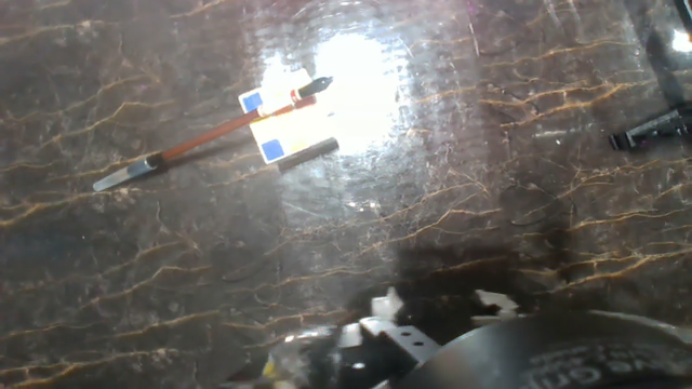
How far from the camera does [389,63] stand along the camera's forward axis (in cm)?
41.7

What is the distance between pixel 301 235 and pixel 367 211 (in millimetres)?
62

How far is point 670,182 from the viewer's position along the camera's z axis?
0.414 m

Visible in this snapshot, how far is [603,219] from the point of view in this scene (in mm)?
418

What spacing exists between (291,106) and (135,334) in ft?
0.840

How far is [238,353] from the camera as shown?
439 millimetres

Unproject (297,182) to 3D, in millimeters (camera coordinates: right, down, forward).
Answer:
(-48, -14, 427)

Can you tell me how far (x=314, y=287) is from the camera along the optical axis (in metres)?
0.433

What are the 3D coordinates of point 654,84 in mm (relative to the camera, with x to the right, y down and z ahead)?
(251, -94, 409)

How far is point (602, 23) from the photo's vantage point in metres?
0.408

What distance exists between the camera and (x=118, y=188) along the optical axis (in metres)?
0.434

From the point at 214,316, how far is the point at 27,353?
179mm

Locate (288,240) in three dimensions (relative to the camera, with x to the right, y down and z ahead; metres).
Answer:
(-0.057, 0.038, 0.431)

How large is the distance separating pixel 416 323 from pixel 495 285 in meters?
0.076

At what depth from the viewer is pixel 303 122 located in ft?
1.208

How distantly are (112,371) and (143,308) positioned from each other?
6.5 cm

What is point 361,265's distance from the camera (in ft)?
1.409

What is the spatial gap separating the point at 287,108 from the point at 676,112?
308 millimetres
